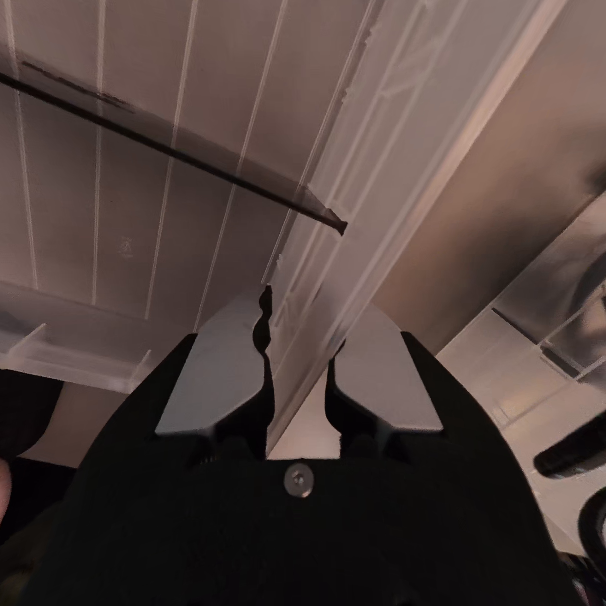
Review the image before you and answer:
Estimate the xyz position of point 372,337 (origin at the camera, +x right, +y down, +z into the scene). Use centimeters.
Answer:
(2.5, 1.2, 9.2)

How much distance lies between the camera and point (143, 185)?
0.144 metres

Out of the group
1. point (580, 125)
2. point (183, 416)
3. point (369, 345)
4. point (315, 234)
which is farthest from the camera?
point (580, 125)

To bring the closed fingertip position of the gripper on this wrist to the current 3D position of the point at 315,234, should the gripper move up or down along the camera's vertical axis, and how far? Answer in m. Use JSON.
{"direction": "up", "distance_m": 0.024}

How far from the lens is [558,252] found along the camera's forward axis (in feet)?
0.587

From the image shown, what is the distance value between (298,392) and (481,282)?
6.70 inches

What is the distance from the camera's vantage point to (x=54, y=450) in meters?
0.268

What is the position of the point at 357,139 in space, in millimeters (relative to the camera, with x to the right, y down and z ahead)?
(21, -64, 100)

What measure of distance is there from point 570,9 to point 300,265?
0.169 meters

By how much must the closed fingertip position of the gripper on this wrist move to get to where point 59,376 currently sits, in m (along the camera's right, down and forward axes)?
(-0.145, 0.051, 0.009)

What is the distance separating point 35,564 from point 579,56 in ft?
2.180

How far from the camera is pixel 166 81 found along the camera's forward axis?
4.78 inches

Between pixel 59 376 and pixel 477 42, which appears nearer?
pixel 477 42

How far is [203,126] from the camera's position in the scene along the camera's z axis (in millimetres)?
131

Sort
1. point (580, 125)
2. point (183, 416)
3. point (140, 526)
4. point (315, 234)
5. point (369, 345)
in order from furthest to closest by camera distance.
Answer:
point (580, 125)
point (315, 234)
point (369, 345)
point (183, 416)
point (140, 526)

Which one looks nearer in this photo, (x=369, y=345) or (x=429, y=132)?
(x=429, y=132)

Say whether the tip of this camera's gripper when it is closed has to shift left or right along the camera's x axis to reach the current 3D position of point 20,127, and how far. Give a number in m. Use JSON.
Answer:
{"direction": "left", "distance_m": 0.140}

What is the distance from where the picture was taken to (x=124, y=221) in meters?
0.153

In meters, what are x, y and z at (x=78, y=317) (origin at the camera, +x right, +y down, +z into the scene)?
(-0.163, 0.010, 0.185)

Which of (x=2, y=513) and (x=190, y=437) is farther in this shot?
(x=2, y=513)

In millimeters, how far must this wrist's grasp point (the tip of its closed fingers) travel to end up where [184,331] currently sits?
110

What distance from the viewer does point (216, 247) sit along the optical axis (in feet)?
0.540

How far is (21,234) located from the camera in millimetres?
153

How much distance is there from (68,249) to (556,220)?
315 mm

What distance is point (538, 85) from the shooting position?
0.130m

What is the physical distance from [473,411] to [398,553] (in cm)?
4.1

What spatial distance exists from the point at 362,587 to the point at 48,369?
19.7cm
